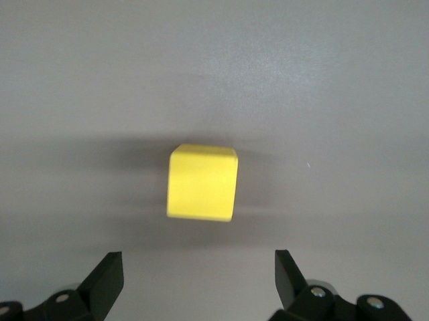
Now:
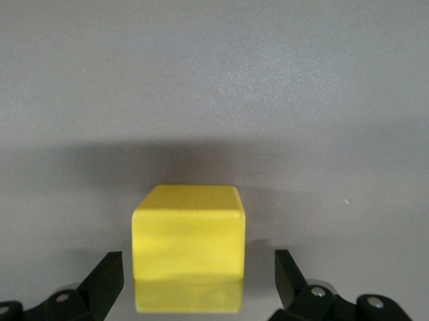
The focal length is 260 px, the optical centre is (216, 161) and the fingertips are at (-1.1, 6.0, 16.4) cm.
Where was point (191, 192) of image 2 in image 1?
[205, 148]
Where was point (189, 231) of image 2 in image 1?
[204, 169]
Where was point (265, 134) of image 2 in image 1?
[256, 114]
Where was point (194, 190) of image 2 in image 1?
[207, 147]
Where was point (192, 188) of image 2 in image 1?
[205, 148]
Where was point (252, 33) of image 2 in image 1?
[252, 45]
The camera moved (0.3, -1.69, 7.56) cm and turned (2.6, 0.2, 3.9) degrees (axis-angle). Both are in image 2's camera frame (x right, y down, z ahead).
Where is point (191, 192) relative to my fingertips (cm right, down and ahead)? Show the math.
In image 1: (205, 148)
Lens distortion: small
Corrected for the turn = (205, 148) rotated by (-2.6, -0.2, -3.9) degrees = (204, 161)
Disparity in y = 161 - 192 = -31 px
Pixels from centre = 161 - 161 = 0 px
Depth = (focal length * move down - pixels from centre * move ahead) / disparity = (260 * (-1.69) - 0 * 7.56) / (-31) = (-439.4 - 0) / (-31) = -439.4 / (-31) = 14.2 cm
Right of the camera = (x - centre x) * depth / focal length = (191 - 216) * 14.2 / 260 = -1.4 cm
Down from the camera = (y - centre y) * depth / focal length = (192 - 161) * 14.2 / 260 = 1.7 cm
Offset = (right, down, depth) - fingertips = (-1.4, 1.7, 14.2) - (-1.1, 6.0, 16.4) = (-0.3, -4.3, -2.2) cm
Between the fingers? no
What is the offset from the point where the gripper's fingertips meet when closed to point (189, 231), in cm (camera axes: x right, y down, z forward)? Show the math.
In image 1: (204, 169)
Lens distortion: small
Corrected for the turn = (204, 169) rotated by (-2.6, -0.2, -3.9) degrees = (204, 182)
Disparity in y = 182 - 231 = -49 px
Pixels from centre = 182 - 161 = 21 px
Depth = (focal length * move down - pixels from centre * move ahead) / disparity = (260 * (-1.69) - 21 * 7.56) / (-49) = (-439.4 - 158.76) / (-49) = -598.16 / (-49) = 12.2 cm
Right of the camera = (x - centre x) * depth / focal length = (189 - 216) * 12.2 / 260 = -1.3 cm
Down from the camera = (y - centre y) * depth / focal length = (231 - 161) * 12.2 / 260 = 3.3 cm
Offset = (right, down, depth) - fingertips = (-1.3, 3.3, 12.2) - (-1.1, 6.0, 16.4) = (-0.2, -2.7, -4.2) cm
Between the fingers? no
